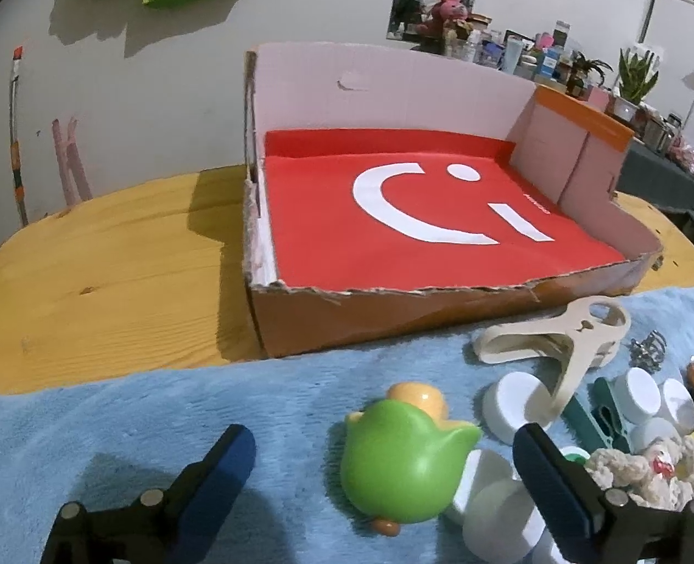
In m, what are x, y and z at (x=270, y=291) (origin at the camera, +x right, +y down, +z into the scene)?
(-0.026, 0.003, 0.112)

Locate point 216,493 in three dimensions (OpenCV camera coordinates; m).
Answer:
(-0.038, 0.055, 0.074)

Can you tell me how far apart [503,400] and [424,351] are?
0.137ft

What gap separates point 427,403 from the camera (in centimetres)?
10.1

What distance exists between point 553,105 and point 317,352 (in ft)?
1.104

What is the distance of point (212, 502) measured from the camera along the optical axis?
2.77 inches

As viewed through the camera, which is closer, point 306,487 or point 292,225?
point 306,487

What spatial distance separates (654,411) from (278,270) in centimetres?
21.9

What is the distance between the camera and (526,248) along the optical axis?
8.25 inches

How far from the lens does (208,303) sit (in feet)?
0.576

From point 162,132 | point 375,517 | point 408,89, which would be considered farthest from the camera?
point 162,132

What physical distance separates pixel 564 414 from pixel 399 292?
0.312 feet

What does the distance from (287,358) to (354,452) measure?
0.059 meters

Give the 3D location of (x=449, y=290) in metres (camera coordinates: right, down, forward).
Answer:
(0.039, 0.003, 0.126)

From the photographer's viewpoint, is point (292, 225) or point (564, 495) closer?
point (564, 495)

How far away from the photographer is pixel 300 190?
0.252m

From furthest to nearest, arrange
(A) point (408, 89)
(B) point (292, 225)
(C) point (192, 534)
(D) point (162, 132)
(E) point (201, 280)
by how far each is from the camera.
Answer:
(D) point (162, 132) > (A) point (408, 89) > (B) point (292, 225) > (E) point (201, 280) > (C) point (192, 534)

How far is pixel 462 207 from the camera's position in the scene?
247mm

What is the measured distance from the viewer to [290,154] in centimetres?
28.9

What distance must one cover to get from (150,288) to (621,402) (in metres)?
0.276

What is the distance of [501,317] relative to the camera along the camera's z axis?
0.494 feet

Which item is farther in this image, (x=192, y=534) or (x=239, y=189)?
(x=239, y=189)

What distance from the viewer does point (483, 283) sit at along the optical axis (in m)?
0.178
